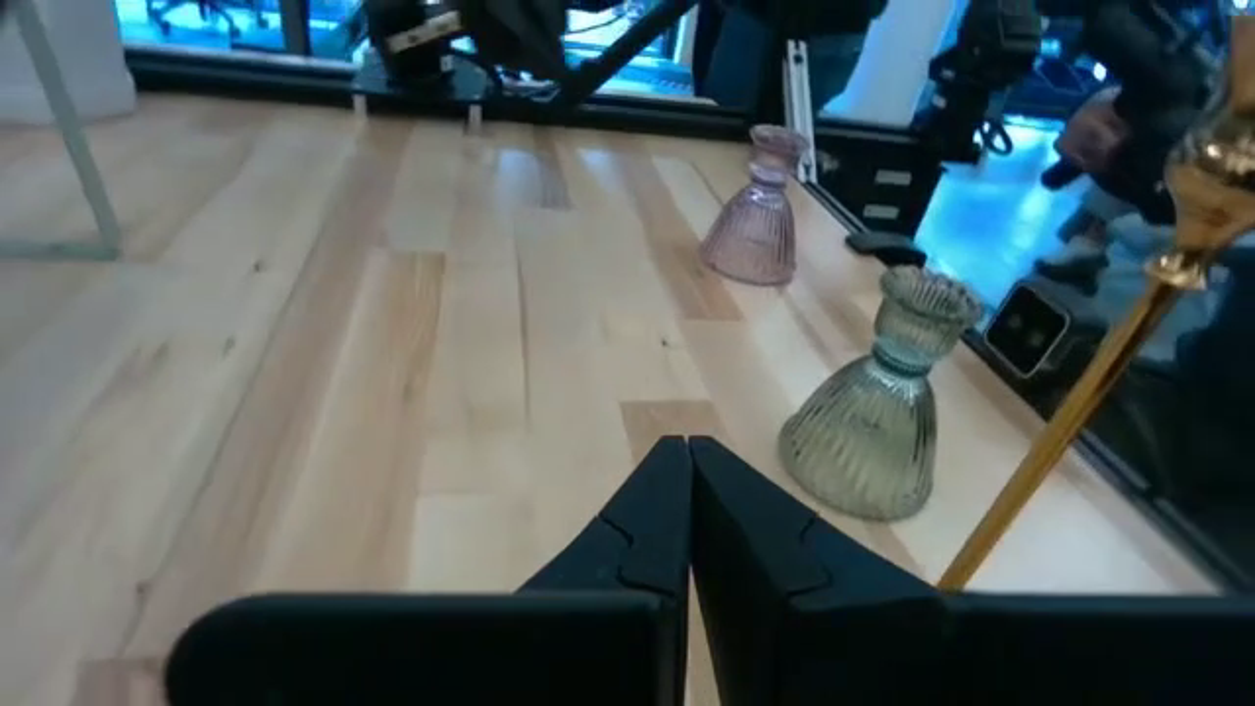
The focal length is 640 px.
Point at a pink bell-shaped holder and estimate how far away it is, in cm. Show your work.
Position in the image: (748, 252)
Edges: (737, 281), (801, 136)
Size in pixels = √((801 − 737)² + (281 − 136)²) = 158 px
Actual size ≈ 10.2 cm
Depth = focal length × actual size ÷ size in pixels = 640 × 10.2 ÷ 158 = 41.3 cm
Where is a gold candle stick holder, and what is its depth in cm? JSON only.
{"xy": [1208, 175], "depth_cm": 11.5}
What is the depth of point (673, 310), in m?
0.394
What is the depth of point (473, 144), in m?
0.594
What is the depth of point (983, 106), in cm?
73.7
